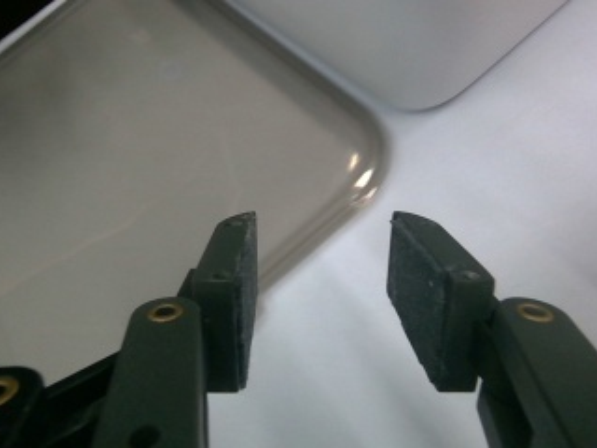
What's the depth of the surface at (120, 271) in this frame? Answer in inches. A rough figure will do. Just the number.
8
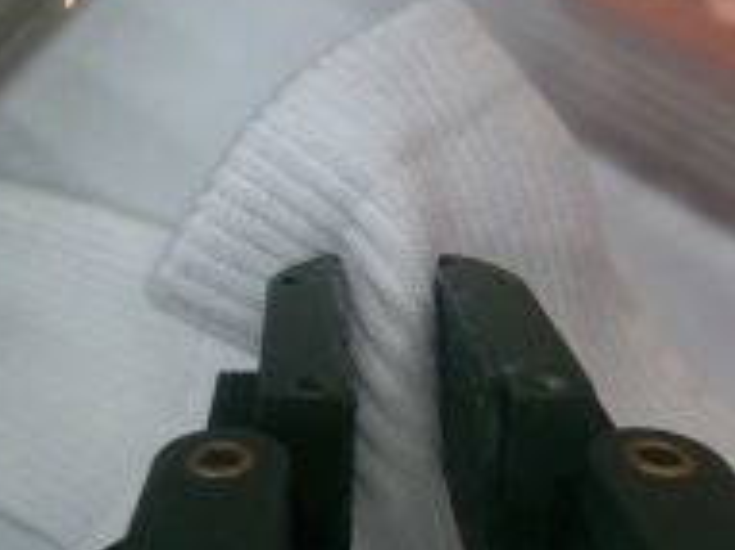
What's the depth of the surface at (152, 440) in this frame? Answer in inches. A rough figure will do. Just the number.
7
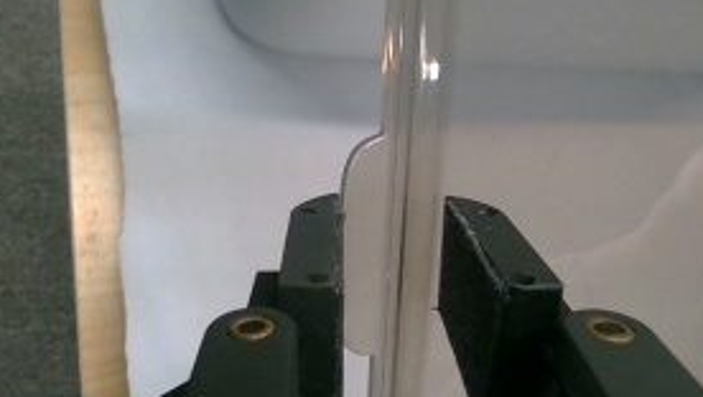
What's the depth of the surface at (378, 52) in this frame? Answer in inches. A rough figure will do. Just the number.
9
